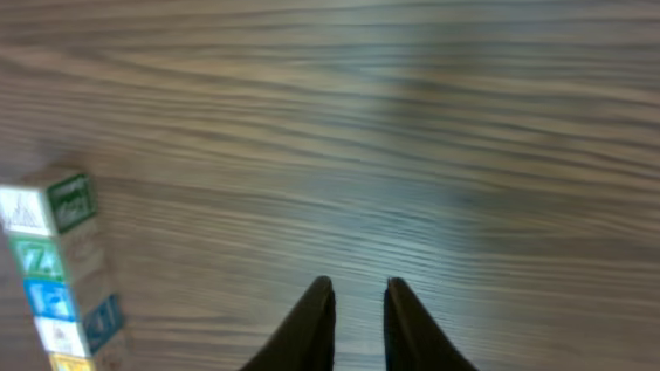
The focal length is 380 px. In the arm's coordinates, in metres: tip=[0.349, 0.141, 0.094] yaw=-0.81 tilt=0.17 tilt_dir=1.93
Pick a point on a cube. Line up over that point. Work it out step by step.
Cube: at (45, 205)
Going straight down, the gripper lands at: (389, 157)
Gap right in the picture ≈ -0.184 m
Gap up in the picture ≈ -0.031 m
Picture right, in the arm's axes = (cos(yaw), sin(yaw)) = (cos(-0.81), sin(-0.81)) = (0.689, -0.724)
Picture up, in the arm's axes = (-sin(yaw), cos(yaw)) = (0.724, 0.689)
Move = gap right * picture right + gap up * picture up = -0.184 * (0.689, -0.724) + (-0.031) * (0.724, 0.689) = (-0.149, 0.112) m
Target = tip + move = (0.349, 0.141) + (-0.149, 0.112) = (0.200, 0.253) m
Length of the move = sqrt((-0.149)^2 + 0.112^2) = 0.186 m
Lined up before moving (within 0.02 m)? 0.186 >= 0.02, so no
